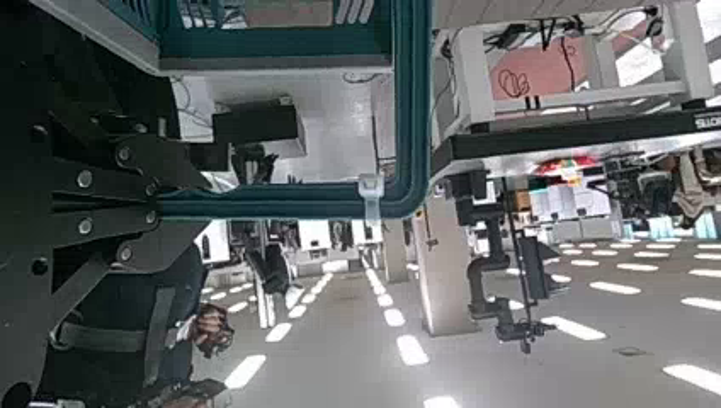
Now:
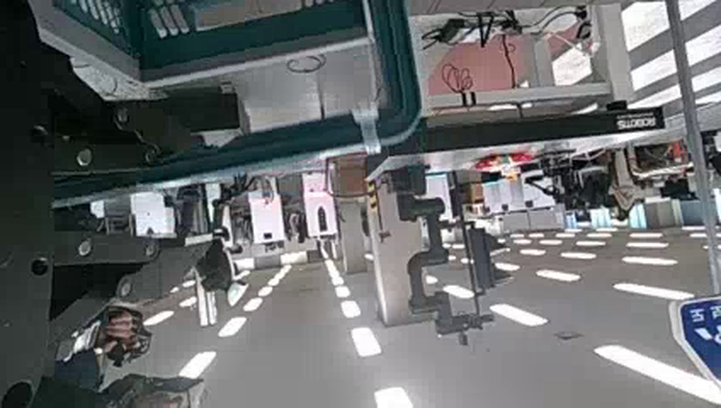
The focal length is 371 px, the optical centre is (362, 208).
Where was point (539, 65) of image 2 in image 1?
[603, 66]
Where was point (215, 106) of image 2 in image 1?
[274, 118]
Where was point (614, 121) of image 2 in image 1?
[692, 120]
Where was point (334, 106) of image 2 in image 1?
[385, 115]
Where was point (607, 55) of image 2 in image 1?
[682, 51]
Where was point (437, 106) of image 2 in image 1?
[498, 111]
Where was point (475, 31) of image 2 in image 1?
[536, 35]
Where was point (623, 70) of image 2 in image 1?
[699, 66]
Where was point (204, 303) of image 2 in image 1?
[264, 305]
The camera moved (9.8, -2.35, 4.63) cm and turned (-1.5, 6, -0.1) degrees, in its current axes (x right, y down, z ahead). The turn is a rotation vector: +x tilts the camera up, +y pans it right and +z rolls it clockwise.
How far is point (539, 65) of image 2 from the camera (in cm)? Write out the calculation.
Match in image 1: (603, 66)
Lens distortion: small
Corrected for the turn = (603, 66) rotated by (1.5, -6, 0.1) degrees = (553, 64)
Shift in x = 553 - 539 = 14 px
Pixels from centre = 553 - 362 = 191 px
Depth = (focal length * move right - pixels from centre * move ahead) / shift = (371 * 9.8 - 191 * 4.63) / 14 = (3635.8 - 884.33) / 14 = 2751.47 / 14 = 196.5 cm
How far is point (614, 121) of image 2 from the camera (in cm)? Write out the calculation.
Match in image 1: (692, 120)
Lens distortion: small
Corrected for the turn = (692, 120) rotated by (1.5, -6, 0.1) degrees = (630, 118)
Shift in x = 630 - 614 = 16 px
Pixels from centre = 630 - 362 = 268 px
Depth = (focal length * move right - pixels from centre * move ahead) / shift = (371 * 9.8 - 268 * 4.63) / 16 = (3635.8 - 1240.84) / 16 = 2394.96 / 16 = 149.7 cm
